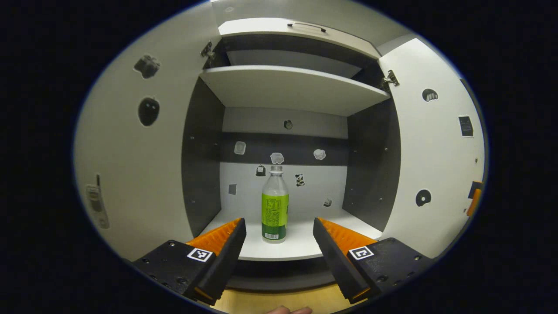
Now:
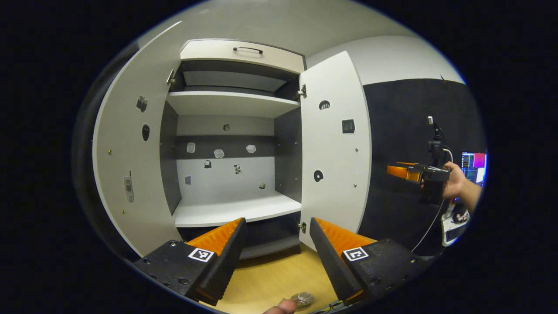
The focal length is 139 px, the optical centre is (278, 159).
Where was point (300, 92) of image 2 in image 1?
[386, 79]
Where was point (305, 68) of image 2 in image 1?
[381, 54]
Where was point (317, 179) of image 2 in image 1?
[421, 202]
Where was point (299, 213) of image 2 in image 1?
hidden
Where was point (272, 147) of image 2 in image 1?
[346, 154]
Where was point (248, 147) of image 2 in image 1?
[316, 152]
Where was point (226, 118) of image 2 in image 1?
[287, 113]
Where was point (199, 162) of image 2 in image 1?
[250, 167]
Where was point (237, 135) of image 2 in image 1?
[301, 136]
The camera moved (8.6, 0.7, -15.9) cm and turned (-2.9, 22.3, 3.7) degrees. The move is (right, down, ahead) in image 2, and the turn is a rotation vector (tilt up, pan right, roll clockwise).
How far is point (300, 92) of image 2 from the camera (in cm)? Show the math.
Match in image 1: (386, 79)
Lens distortion: too large to triangulate
Depth ≈ 46.6 cm
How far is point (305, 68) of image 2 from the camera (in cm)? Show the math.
Match in image 1: (381, 54)
Lens distortion: too large to triangulate
Depth ≈ 47.2 cm
